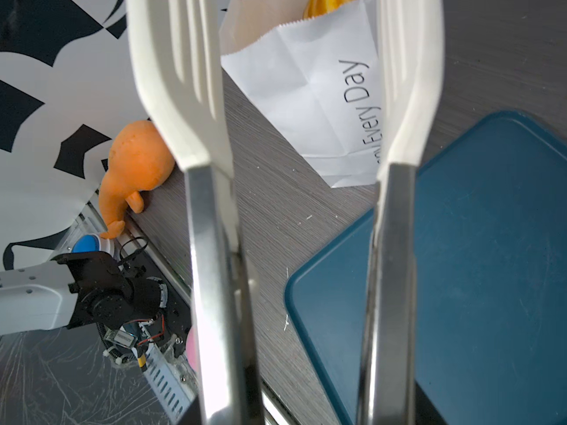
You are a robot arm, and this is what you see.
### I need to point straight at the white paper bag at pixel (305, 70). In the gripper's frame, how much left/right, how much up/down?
The sideways and vertical offset from the gripper's axis to the white paper bag at pixel (305, 70) is 0.2 cm to the left and 6.5 cm up.

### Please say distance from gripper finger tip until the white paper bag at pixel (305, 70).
About 18.3 cm from the white paper bag at pixel (305, 70).

